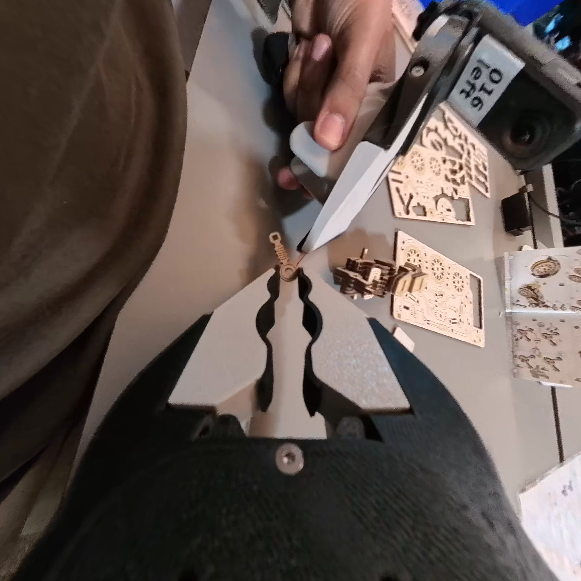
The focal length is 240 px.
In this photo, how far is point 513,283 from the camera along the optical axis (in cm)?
33.5

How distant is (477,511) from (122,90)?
0.192m

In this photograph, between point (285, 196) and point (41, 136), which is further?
point (285, 196)

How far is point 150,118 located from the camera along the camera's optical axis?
135 millimetres

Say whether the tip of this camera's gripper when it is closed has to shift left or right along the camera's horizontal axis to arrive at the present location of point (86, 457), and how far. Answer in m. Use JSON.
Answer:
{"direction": "left", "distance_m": 0.045}

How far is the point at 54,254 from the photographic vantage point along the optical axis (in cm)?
9.7

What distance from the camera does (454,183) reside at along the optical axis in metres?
0.321

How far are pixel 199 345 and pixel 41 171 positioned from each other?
7.2 cm

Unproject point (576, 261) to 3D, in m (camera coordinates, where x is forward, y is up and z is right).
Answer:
(0.300, 0.036, 0.352)

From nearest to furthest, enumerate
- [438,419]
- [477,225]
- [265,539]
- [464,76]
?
1. [265,539]
2. [438,419]
3. [464,76]
4. [477,225]

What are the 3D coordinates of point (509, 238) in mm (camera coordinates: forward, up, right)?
(390, 83, 351)

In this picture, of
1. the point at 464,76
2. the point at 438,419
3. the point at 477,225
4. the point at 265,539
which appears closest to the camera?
the point at 265,539

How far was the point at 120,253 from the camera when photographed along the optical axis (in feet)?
0.393

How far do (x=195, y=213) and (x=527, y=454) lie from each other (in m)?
0.471

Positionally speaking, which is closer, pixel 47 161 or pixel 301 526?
pixel 301 526

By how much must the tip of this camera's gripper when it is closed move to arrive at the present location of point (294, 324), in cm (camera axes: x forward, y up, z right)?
(1.9, -3.9, 0.3)

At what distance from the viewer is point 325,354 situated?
0.078 metres

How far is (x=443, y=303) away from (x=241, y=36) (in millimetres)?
302

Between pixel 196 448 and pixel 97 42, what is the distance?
114 mm

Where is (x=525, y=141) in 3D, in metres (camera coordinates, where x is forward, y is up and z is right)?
(0.153, 0.094, 0.147)

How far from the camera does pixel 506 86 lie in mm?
146

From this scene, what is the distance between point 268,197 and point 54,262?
12.6 centimetres

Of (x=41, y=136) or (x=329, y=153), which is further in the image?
(x=329, y=153)

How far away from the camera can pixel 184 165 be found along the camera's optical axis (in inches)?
5.94

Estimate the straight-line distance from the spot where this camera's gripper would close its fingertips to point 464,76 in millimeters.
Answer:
170

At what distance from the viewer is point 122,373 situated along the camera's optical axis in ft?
0.393

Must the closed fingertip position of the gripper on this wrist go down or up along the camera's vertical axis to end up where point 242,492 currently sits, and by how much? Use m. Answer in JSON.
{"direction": "down", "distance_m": 0.052}
